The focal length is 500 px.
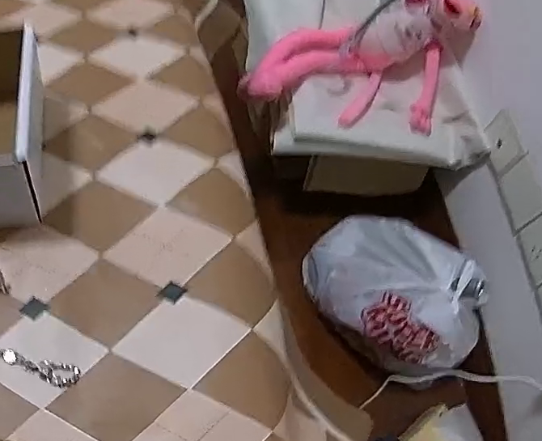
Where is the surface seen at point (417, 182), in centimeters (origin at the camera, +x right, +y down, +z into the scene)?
(26.3, -7.3, 86.8)

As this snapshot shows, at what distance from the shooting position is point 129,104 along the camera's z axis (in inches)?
14.40

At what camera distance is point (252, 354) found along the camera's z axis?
0.943 feet

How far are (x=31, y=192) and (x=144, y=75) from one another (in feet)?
0.53

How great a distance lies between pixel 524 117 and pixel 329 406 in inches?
22.03

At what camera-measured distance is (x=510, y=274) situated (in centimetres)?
73.3

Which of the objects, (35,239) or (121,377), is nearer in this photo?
(121,377)

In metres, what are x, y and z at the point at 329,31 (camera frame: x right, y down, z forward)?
(0.115, -0.328, 0.828)

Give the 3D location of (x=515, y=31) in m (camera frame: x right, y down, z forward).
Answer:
(0.385, -0.292, 0.658)

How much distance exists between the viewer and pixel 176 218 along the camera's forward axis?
12.81 inches

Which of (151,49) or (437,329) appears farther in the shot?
(437,329)

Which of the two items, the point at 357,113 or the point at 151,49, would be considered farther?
the point at 357,113

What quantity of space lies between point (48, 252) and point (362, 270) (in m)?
0.52

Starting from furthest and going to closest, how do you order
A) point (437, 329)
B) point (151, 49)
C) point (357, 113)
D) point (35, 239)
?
point (357, 113) → point (437, 329) → point (151, 49) → point (35, 239)

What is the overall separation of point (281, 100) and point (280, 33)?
143 mm

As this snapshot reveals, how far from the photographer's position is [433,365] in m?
0.67

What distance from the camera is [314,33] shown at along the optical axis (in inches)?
32.00

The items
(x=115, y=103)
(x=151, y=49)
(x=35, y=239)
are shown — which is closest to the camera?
(x=35, y=239)

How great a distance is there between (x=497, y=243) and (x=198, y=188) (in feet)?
1.97

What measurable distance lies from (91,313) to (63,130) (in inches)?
5.69

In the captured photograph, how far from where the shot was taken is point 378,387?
76.3 cm

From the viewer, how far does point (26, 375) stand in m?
0.25

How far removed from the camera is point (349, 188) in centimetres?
83.5
